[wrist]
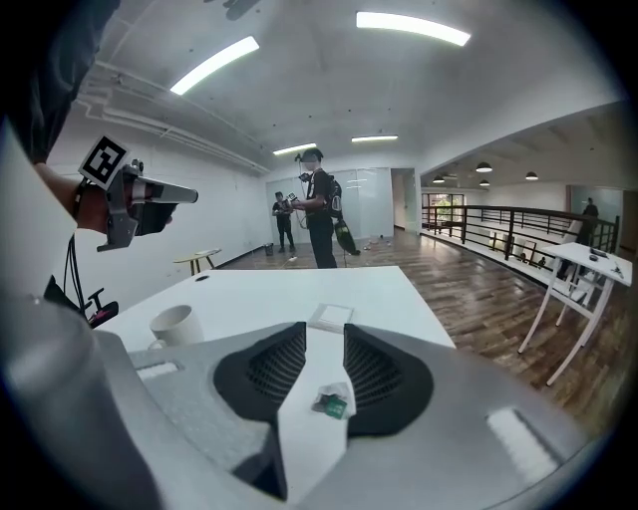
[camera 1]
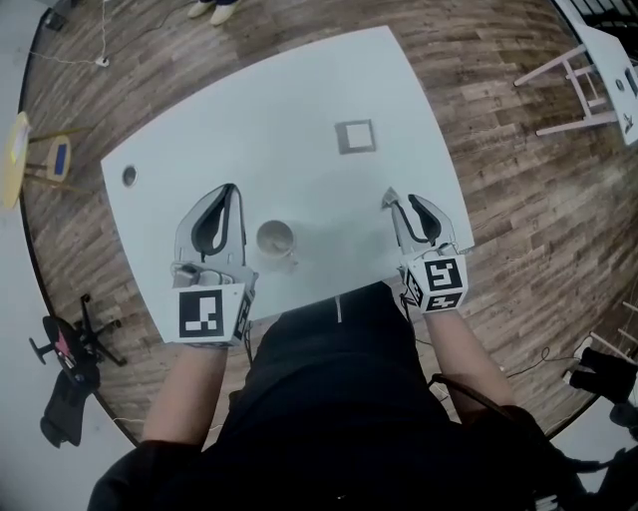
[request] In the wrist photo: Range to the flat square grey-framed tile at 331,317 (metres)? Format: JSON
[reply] {"value_m": 0.27}
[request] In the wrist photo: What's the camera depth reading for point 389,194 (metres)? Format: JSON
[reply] {"value_m": 4.14}
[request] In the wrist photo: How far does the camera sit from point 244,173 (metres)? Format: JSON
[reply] {"value_m": 3.68}
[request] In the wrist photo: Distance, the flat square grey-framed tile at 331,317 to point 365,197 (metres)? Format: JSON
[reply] {"value_m": 4.55}
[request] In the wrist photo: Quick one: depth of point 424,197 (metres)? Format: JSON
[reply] {"value_m": 4.26}
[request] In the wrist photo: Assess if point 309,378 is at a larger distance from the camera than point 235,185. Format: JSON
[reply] {"value": false}
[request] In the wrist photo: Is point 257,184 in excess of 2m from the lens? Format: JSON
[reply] {"value": true}
